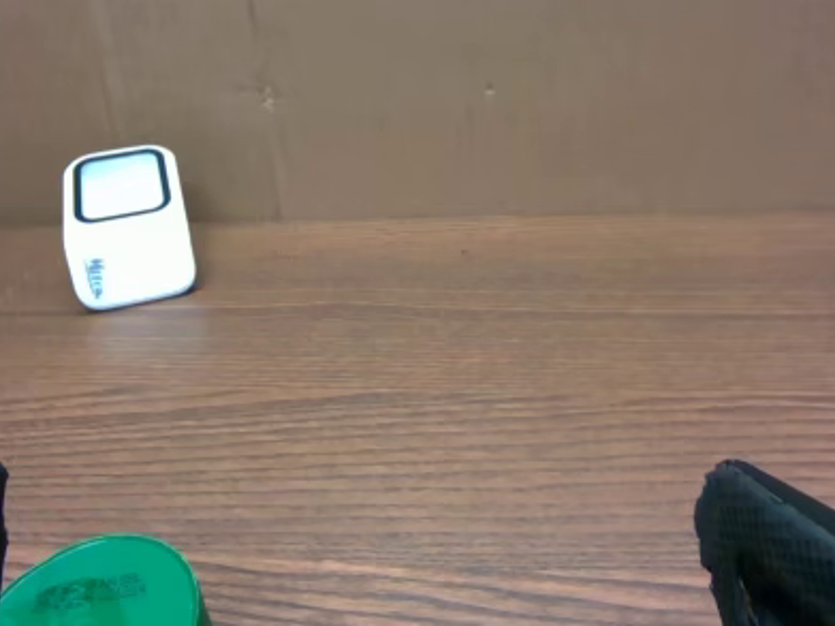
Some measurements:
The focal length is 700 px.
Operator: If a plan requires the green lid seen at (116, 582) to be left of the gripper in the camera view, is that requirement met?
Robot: yes
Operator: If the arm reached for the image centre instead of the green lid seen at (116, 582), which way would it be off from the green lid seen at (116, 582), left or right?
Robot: right
